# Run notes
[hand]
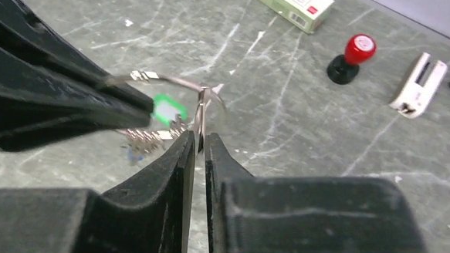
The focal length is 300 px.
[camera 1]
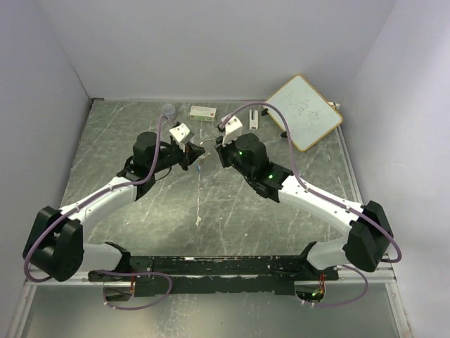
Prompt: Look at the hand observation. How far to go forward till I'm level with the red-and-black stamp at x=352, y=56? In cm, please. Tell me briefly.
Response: 21.1 centimetres ahead.

